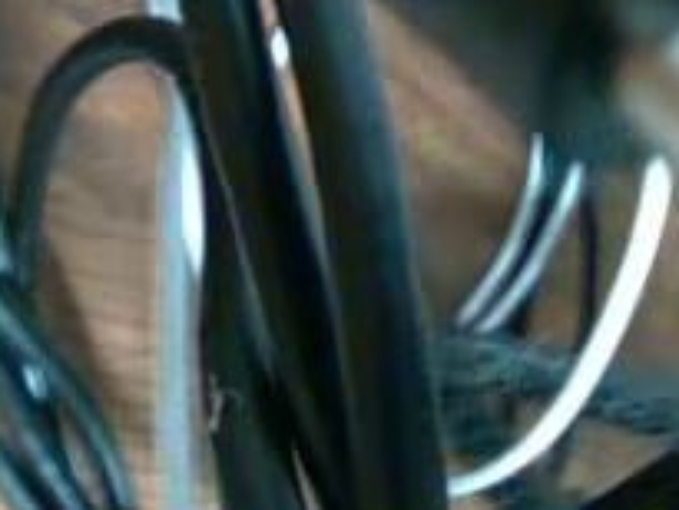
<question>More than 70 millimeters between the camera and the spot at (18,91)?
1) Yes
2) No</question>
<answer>1) Yes</answer>
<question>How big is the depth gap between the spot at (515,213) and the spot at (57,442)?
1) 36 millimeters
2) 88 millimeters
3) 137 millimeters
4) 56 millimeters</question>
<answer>2) 88 millimeters</answer>
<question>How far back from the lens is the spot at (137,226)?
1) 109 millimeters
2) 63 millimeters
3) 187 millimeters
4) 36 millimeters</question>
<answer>3) 187 millimeters</answer>
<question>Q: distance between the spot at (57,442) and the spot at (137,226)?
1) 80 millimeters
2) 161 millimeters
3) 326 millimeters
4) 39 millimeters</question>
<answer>4) 39 millimeters</answer>
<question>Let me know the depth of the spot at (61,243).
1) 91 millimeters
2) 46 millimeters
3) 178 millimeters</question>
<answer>3) 178 millimeters</answer>
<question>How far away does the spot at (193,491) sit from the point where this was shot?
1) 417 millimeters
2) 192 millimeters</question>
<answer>2) 192 millimeters</answer>
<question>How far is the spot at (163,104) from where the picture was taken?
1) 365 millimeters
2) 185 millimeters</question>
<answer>2) 185 millimeters</answer>
